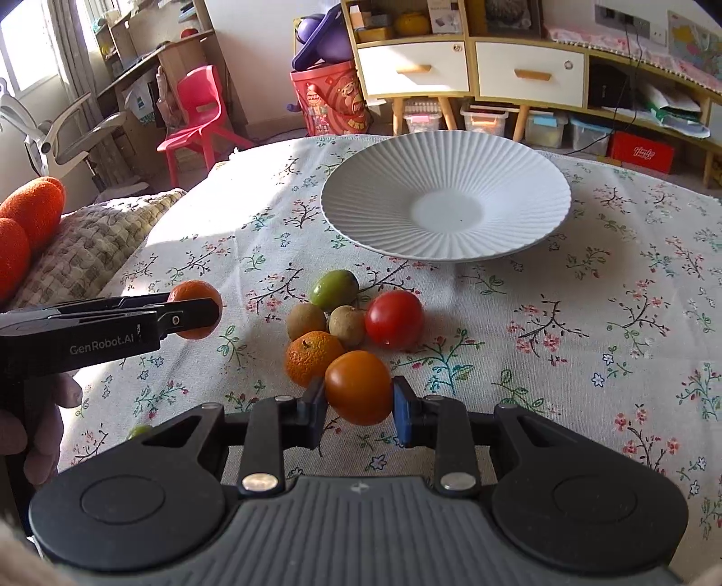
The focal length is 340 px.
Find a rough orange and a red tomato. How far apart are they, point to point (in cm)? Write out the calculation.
Rough orange: pixel (309, 354), depth ≈ 18.8 cm
Red tomato: pixel (395, 316), depth ≈ 19.4 cm
Gap across the image ≈ 5.3 cm
Depth gap = 19.4 - 18.8 = 0.6 cm
Straight-line distance = √(gap across the image² + depth gap²) = √(5.3² + 0.6²) = 5.3 cm
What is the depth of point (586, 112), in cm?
77.4
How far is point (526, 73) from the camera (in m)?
0.764
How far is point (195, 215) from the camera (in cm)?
37.8
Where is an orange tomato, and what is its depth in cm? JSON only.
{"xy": [357, 379], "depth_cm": 12.8}
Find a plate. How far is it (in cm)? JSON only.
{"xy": [442, 196], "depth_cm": 29.8}
